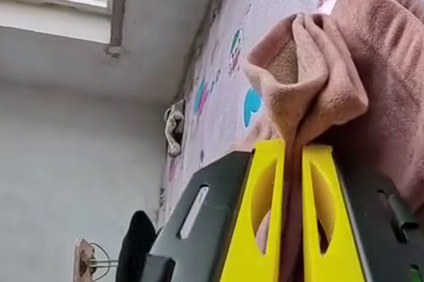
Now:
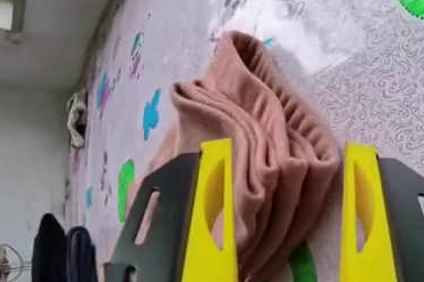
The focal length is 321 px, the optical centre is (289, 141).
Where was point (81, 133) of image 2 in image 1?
[178, 140]
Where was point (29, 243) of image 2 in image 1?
[119, 242]
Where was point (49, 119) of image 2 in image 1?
[147, 129]
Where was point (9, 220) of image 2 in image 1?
[102, 224]
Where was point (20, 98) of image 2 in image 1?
[118, 109]
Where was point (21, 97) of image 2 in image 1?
[120, 108]
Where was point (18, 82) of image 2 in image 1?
[117, 95]
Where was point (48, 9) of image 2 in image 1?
[146, 24]
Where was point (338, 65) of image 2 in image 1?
out of view
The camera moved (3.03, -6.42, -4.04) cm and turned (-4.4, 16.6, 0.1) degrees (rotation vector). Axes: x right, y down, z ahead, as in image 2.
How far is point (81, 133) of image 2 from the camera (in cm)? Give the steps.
Same point in image 1: (178, 140)
Lens distortion: too large to triangulate
Depth by eye ≈ 124.1 cm
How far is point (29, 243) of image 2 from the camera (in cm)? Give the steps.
Same point in image 1: (119, 242)
Lens distortion: too large to triangulate
Depth by eye ≈ 119.5 cm
